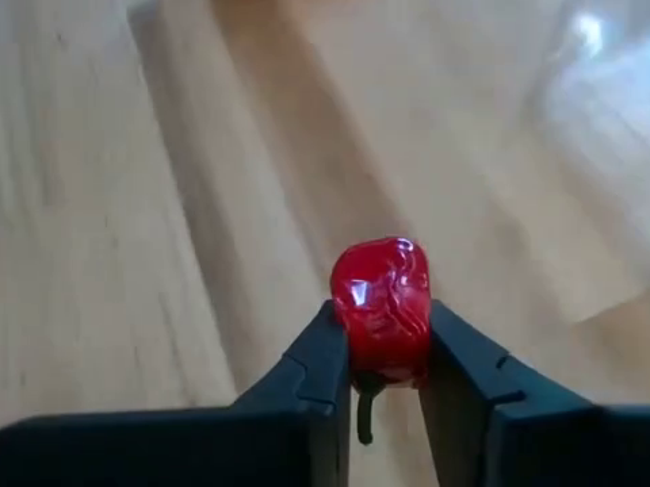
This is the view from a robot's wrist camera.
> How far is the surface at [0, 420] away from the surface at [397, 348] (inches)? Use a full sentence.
Between the surface at [0, 420] and the surface at [397, 348], the distance is 6.6 inches.
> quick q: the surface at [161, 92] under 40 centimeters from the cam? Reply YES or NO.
YES
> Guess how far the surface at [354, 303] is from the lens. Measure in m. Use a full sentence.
Along the camera's viewing axis, the surface at [354, 303] is 0.089 meters out.
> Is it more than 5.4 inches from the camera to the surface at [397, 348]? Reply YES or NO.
NO
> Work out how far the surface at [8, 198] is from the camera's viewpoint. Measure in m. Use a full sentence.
In this image, the depth of the surface at [8, 198] is roughly 0.213 meters.
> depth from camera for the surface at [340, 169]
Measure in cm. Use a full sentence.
The range from the camera to the surface at [340, 169] is 21.1 centimeters.
